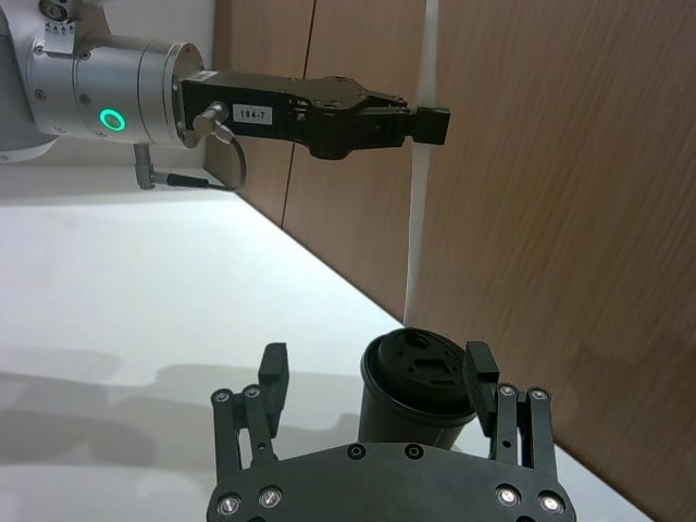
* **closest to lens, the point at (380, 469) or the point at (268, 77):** the point at (380, 469)
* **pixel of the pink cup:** not in view
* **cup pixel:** (419, 386)
